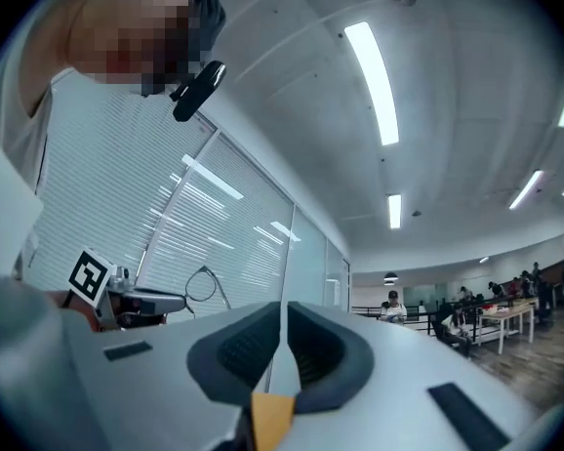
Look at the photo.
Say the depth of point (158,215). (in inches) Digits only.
24.5
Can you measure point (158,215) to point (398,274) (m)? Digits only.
6.174
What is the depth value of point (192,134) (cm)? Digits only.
82.1
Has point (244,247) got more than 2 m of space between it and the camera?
No.
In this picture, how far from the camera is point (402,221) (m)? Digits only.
3.442
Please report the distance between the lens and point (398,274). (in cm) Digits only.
418.6
